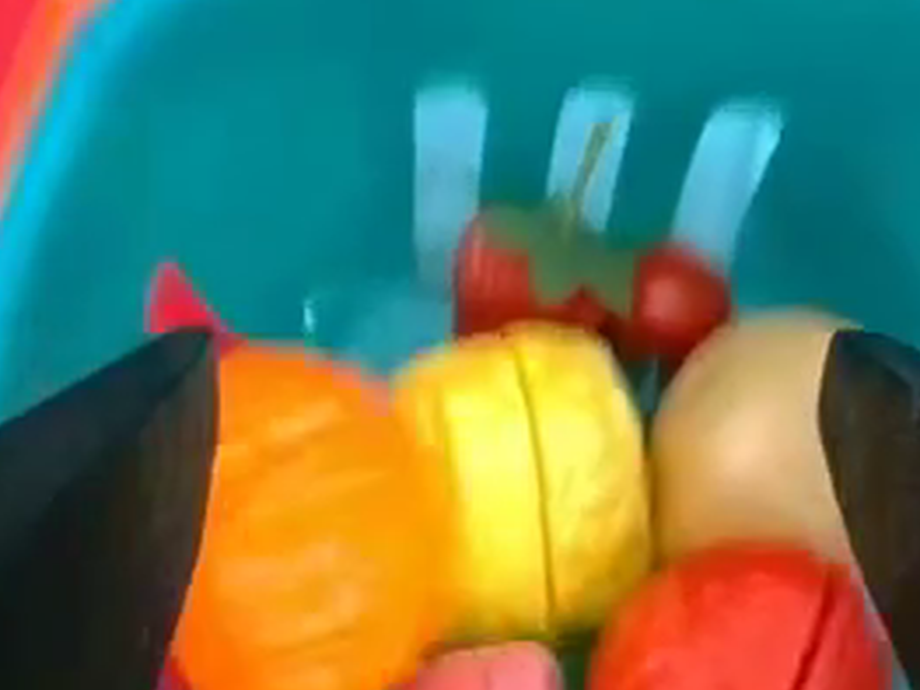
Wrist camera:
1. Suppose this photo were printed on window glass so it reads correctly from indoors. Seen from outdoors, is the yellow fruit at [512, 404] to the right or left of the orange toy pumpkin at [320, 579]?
left
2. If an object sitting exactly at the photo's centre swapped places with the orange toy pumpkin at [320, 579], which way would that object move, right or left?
left
